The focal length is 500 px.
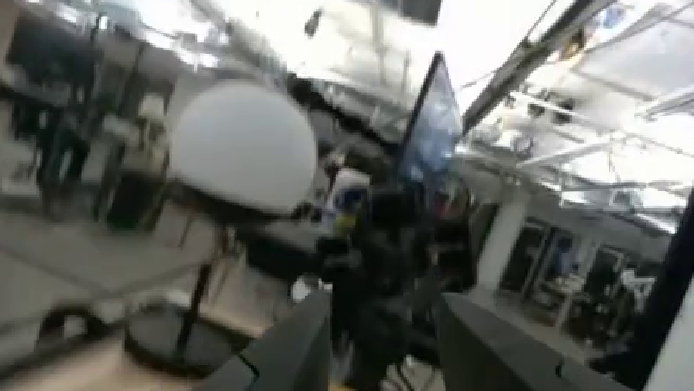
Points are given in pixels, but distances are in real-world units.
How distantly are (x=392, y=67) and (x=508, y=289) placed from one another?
2.15 metres

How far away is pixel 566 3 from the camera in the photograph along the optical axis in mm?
2369

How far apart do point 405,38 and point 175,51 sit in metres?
1.93

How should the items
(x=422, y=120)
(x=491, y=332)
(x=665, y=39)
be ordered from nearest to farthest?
1. (x=491, y=332)
2. (x=422, y=120)
3. (x=665, y=39)

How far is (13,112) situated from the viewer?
397.2 cm

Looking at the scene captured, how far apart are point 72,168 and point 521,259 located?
383.4 cm

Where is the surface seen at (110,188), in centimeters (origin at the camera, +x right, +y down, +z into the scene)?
(-195.1, -5.6, 411.6)

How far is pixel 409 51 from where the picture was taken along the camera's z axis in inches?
167.54

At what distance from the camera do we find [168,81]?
4271 millimetres

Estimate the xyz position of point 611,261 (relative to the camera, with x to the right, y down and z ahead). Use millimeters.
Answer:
(2221, 555, 4199)

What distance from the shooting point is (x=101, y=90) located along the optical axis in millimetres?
4137

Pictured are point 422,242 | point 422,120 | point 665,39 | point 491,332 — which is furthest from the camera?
point 665,39

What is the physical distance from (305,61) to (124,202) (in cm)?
194.3

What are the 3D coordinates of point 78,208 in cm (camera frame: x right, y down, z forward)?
(-220.5, 10.9, 406.8)

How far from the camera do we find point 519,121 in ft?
14.39

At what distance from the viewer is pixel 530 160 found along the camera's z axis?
14.354 ft

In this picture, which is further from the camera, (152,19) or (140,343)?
(152,19)

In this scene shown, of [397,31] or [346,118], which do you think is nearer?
[346,118]

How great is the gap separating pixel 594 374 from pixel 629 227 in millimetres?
4745

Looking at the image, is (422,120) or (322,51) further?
(322,51)

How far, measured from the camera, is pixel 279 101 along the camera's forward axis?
26.70 inches

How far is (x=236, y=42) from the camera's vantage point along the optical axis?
436.6 centimetres

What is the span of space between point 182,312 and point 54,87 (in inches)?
158.12
